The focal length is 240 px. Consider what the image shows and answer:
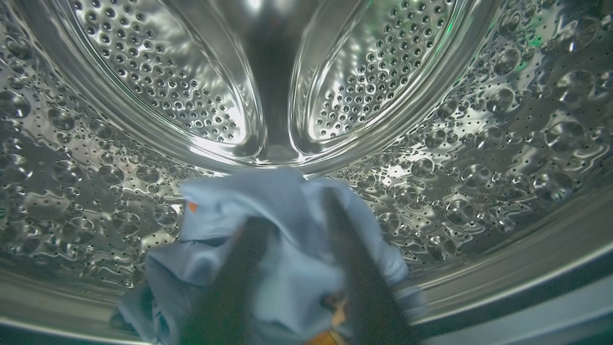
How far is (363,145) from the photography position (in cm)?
34.7

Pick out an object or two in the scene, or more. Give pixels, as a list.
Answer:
- steel drum (479, 143)
- blue clothes (272, 192)

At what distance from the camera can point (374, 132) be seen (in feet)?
1.118
